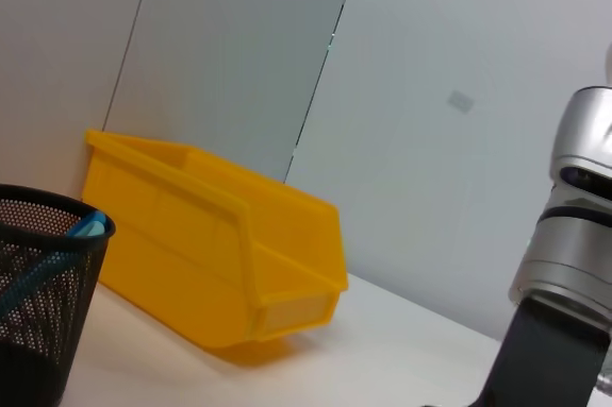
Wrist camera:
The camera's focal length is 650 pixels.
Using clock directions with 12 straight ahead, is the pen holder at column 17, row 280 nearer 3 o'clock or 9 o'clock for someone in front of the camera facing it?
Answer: 3 o'clock
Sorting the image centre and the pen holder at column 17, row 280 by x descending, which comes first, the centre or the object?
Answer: the centre
